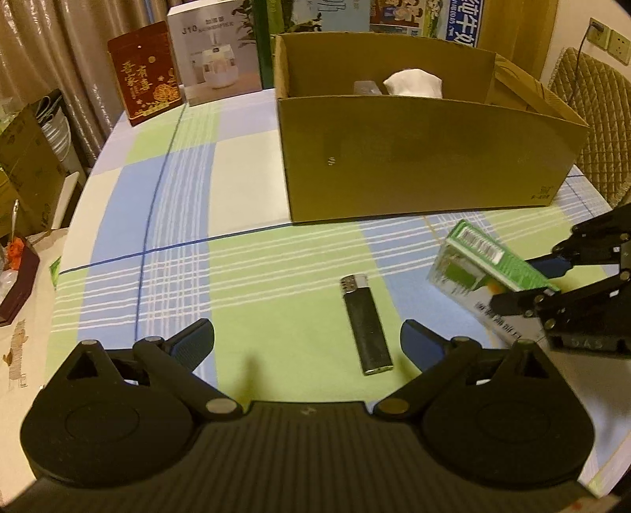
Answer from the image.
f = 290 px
Which is further off, the green carton seen at (485, 264) or the tabletop seen at (252, 276)? Answer in a sentence.
From the camera's viewpoint, the farther of the green carton seen at (485, 264) and the tabletop seen at (252, 276) is the tabletop.
As seen in the photo, which lies farther from the camera: point (321, 337) or point (448, 212)? Answer in a sentence.
Ranking point (321, 337) and point (448, 212) by depth, the farther comes out as point (448, 212).
Please estimate how far point (188, 86) lies from the green carton seen at (485, 264). Answer in a sentence.
The straight-line distance between point (188, 86) and the green carton seen at (485, 264) is 502 mm.
Is point (84, 305) further away from the camera than point (188, 86)? Write 1 for yes and 0 for no.
0
Depth of point (225, 90) from the viewer? Tell me briefly.
Point (225, 90) appears at a camera distance of 451 mm.
What's the distance from my viewpoint to point (224, 105)? Tell me briefly.
The camera is separated from point (224, 105) by 444 mm.
Tell me the distance between the camera and point (443, 253). Tell me briefly.
The picture puts point (443, 253) at a depth of 210 mm.
How far do you reckon point (448, 212) is from point (225, 90)? Answer in a sentence.
Point (225, 90) lies at a distance from point (448, 212) of about 415 mm.
